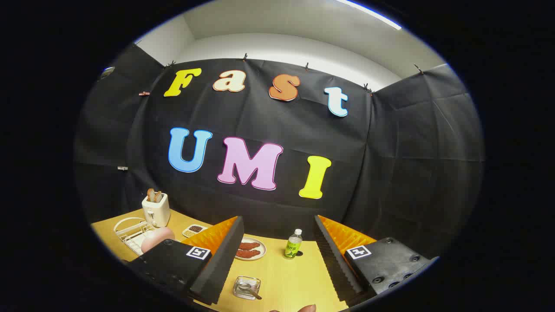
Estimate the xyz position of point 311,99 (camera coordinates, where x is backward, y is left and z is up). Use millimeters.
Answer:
(-838, -197, 469)

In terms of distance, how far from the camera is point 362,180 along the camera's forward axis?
2.808ft

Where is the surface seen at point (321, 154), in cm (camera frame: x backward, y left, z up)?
(-84.6, -24.7, 4.8)

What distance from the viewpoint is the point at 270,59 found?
2.697 feet

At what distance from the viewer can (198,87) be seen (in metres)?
0.772

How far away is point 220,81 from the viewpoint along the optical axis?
2.574 feet

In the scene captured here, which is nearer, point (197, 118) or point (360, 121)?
point (197, 118)

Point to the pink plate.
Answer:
(157, 238)

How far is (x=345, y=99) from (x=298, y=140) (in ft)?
1.690

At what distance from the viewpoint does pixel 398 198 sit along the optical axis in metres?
0.610

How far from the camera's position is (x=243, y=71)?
31.37 inches

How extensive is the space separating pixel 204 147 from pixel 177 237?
0.624 metres

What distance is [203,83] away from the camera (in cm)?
77.4

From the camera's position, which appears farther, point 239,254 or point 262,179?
point 262,179

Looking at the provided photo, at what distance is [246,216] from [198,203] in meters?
0.332

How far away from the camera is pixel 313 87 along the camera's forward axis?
83.8 centimetres

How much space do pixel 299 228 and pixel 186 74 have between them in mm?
1613
